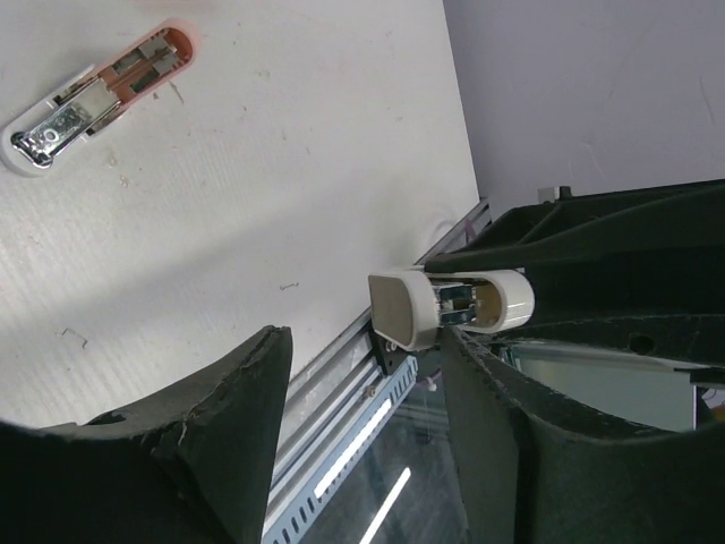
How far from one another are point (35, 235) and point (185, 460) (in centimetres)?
22.1

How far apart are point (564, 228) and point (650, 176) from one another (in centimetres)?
53.7

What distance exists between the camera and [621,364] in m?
0.765

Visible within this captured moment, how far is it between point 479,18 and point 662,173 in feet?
1.114

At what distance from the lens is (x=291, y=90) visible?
37.7 cm

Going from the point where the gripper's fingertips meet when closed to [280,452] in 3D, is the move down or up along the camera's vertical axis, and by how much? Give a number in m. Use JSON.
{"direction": "down", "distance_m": 0.127}

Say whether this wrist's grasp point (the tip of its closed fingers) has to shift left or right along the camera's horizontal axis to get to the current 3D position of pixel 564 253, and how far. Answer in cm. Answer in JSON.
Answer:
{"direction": "right", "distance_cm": 7.6}

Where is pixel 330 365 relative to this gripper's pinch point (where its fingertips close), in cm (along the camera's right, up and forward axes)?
(-3.1, -6.5, 26.8)

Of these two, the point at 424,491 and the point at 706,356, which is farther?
the point at 424,491

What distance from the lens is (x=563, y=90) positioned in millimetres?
628

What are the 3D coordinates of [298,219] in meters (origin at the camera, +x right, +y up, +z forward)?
(-0.055, 0.049, 0.382)

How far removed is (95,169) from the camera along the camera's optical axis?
249mm

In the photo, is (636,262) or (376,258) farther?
(376,258)

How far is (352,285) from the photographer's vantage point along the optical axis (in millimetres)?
444

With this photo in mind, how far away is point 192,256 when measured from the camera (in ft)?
0.979

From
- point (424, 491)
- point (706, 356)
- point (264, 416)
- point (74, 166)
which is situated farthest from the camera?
point (424, 491)

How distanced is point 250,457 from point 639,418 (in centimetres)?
89.3

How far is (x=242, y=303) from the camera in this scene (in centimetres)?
33.3

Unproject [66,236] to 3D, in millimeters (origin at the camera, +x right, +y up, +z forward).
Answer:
(-159, 22, 236)

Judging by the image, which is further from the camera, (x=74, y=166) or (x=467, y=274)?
(x=74, y=166)

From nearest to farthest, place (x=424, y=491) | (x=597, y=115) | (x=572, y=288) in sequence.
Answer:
(x=572, y=288) → (x=424, y=491) → (x=597, y=115)

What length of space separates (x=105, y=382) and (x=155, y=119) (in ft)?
0.533

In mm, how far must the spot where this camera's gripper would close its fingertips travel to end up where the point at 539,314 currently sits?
75

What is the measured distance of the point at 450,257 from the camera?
0.580 ft

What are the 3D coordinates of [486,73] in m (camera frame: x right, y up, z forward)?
(0.187, 0.307, 0.667)

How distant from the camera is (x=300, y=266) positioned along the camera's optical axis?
38.4cm

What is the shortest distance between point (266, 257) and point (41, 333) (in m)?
0.161
